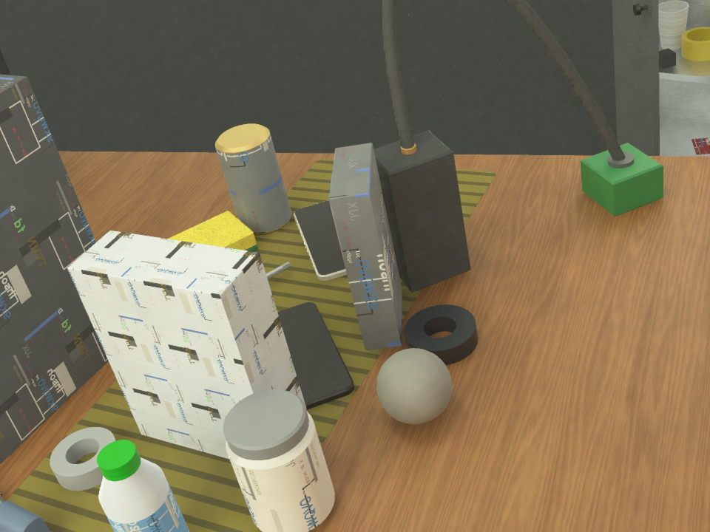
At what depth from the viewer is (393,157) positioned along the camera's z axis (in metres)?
0.947

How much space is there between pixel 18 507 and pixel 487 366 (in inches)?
17.02

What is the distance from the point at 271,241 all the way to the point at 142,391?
0.334 metres

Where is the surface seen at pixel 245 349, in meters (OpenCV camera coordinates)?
(-0.087, 0.066, 0.757)

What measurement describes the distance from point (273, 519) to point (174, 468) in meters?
0.147

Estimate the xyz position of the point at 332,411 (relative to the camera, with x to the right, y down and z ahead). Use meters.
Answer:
(-0.021, 0.135, 0.882)

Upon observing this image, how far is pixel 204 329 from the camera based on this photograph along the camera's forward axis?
29.69 inches

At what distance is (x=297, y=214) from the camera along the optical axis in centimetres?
116.7

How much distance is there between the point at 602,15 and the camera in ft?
11.168

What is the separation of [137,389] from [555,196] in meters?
0.531

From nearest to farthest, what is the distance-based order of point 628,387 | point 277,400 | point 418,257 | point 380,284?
point 277,400, point 628,387, point 380,284, point 418,257

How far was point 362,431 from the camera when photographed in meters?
0.854

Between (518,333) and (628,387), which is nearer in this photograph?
(628,387)

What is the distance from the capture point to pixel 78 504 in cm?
84.7

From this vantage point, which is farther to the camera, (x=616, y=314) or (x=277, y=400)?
(x=616, y=314)

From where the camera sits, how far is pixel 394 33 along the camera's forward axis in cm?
93.3

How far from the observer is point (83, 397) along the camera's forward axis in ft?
3.183
